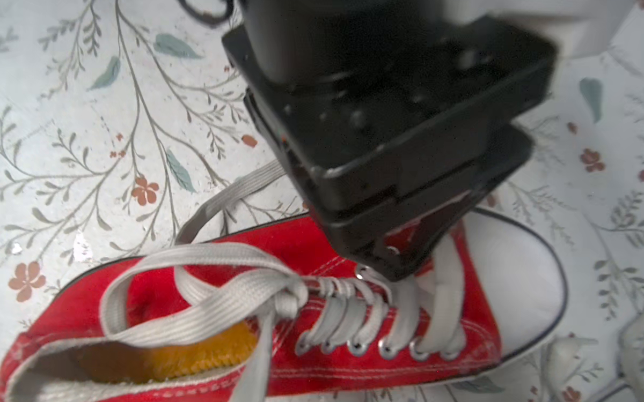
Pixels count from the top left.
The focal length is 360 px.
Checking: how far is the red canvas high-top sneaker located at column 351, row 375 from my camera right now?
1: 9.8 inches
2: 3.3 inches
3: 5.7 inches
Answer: 3
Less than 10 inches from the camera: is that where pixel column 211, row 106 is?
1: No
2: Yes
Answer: 2
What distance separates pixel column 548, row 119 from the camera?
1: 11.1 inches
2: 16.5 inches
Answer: 1
